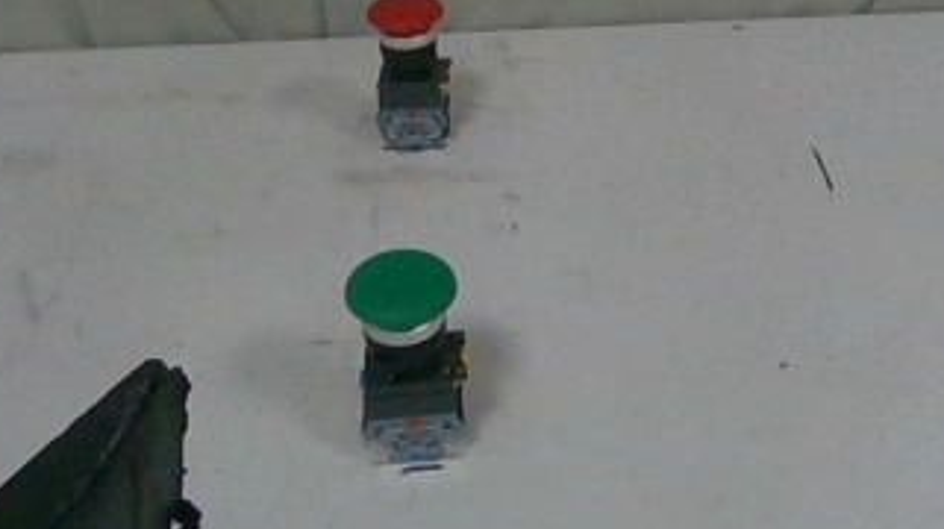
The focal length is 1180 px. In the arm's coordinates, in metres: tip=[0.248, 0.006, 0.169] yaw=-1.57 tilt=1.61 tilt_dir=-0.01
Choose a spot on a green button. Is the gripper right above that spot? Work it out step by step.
Green button: at (398, 292)
Spot straight below the gripper: below the image
Offset right in the image ≈ -0.055 m
Offset up in the image ≈ 0.243 m
Image right, in the arm's axes = (cos(yaw), sin(yaw)) = (cos(-1.57), sin(-1.57)) = (0.001, -1.000)
Image up, in the arm's axes = (-sin(yaw), cos(yaw)) = (1.000, 0.001)
Move = offset right · image right + offset up · image up = -0.055 · (0.001, -1.000) + 0.243 · (1.000, 0.001) = (0.243, 0.055) m
Goal = tip + move = (0.248, 0.006) + (0.243, 0.055) = (0.491, 0.061) m
Distance to move = √(0.243² + 0.055²) = 0.249 m
Lined up (within 0.02 m)? 0.249 ≥ 0.02, so no
